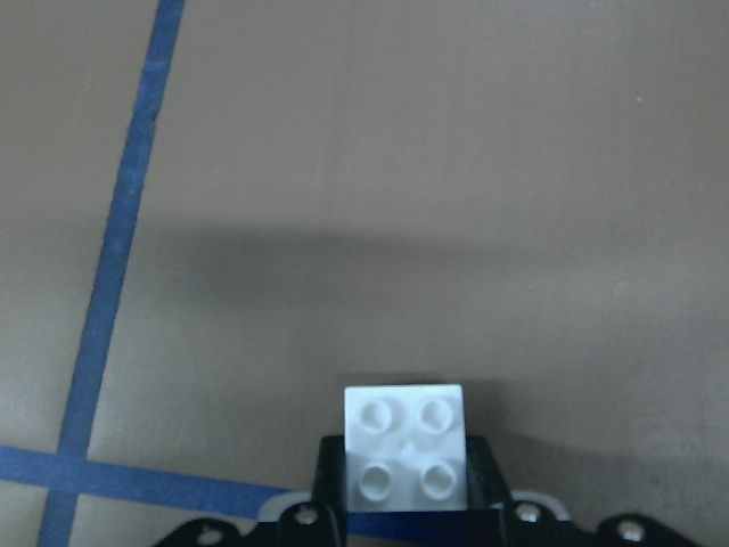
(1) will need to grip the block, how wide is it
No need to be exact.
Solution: 0.03 metres.
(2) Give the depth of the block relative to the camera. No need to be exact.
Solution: 0.14 metres.
